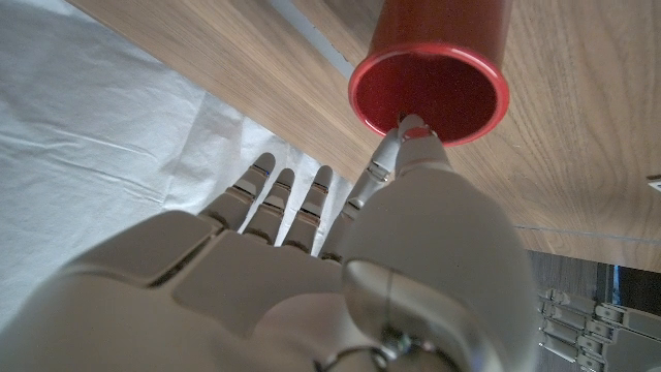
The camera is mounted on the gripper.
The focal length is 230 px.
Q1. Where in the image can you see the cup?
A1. (431, 91)

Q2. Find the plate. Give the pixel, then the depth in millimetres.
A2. plate not visible

